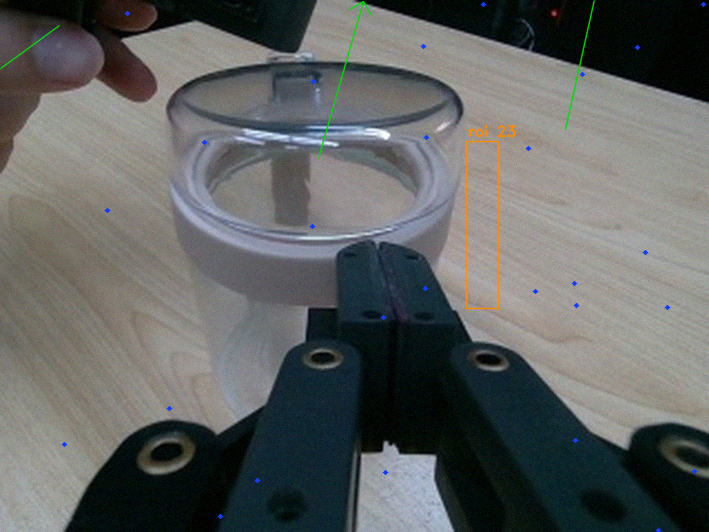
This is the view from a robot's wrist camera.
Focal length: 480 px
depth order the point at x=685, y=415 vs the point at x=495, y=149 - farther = point at x=495, y=149
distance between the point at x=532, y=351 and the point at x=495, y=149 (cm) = 17
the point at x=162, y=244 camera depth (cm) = 24
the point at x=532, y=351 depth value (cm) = 21
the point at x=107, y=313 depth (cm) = 21
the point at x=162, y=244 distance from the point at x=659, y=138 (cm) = 36
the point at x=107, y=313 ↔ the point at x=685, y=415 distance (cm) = 24
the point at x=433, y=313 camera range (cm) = 8
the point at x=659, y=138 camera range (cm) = 37
